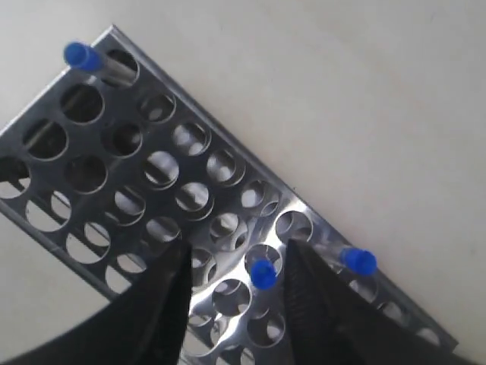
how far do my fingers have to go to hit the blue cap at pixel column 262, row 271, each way 11 mm to the right, 39 mm down, 50 mm forward
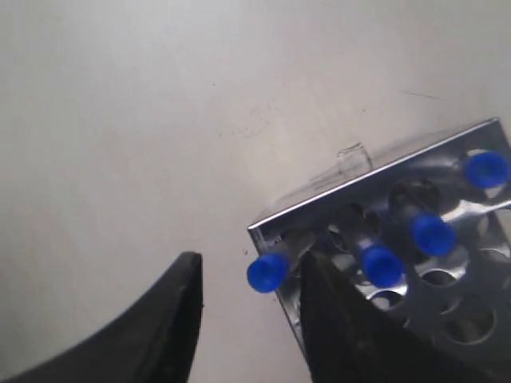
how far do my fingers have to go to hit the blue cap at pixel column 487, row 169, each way 74 mm to the right, 30 mm up, 16 mm forward
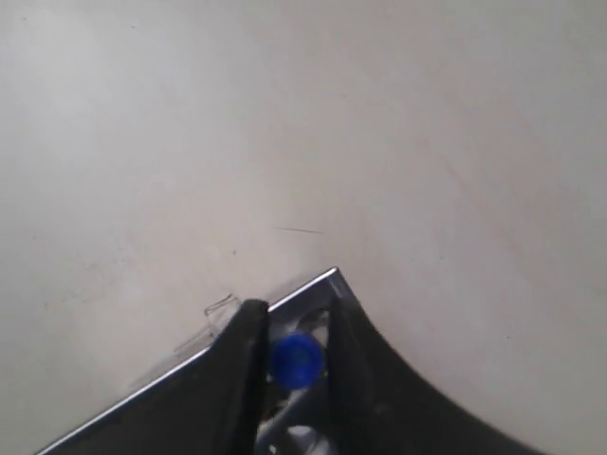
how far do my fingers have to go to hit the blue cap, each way 1 mm to the left, 6 mm down, 2 mm back
